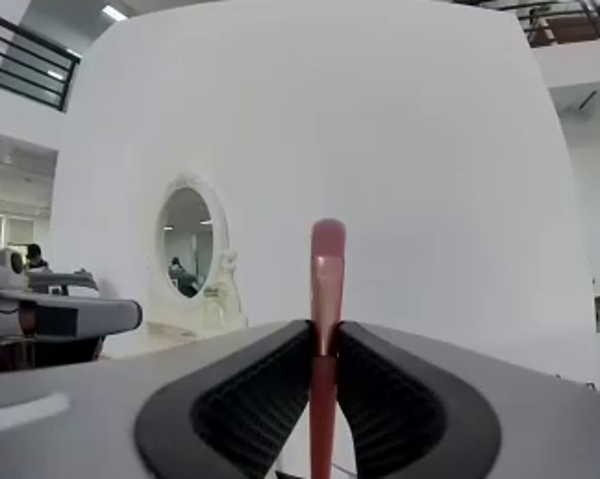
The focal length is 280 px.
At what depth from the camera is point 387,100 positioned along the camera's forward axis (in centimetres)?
99.9

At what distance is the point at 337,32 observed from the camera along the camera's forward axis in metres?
1.100

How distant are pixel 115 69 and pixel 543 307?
3.379 metres

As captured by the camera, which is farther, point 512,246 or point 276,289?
point 276,289

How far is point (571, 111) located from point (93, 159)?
5.574 meters

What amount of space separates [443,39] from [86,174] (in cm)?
277.1

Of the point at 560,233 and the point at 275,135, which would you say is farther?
the point at 275,135

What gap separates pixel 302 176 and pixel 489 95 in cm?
82.7

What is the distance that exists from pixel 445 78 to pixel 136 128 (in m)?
1.974

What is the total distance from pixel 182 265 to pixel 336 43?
1404 millimetres

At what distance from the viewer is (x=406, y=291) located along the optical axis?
970 mm

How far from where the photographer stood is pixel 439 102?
35.65 inches

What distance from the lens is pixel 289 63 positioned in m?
1.215

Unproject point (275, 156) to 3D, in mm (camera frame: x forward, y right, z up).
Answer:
(1233, -118, 376)

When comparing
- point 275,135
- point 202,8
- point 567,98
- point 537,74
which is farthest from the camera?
point 567,98

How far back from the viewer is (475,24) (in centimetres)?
82.0

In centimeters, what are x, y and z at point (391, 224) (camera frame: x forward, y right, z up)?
(99.7, 33.7, 5.0)

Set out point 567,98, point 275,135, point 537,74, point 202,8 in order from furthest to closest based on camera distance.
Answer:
point 567,98
point 202,8
point 275,135
point 537,74

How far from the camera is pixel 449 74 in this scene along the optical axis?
88.4cm

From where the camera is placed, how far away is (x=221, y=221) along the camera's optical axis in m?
1.338

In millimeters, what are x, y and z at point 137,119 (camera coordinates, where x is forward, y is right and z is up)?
(1778, -1193, 826)

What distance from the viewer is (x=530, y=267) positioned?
2.550ft

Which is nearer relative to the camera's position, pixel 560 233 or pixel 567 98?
pixel 560 233
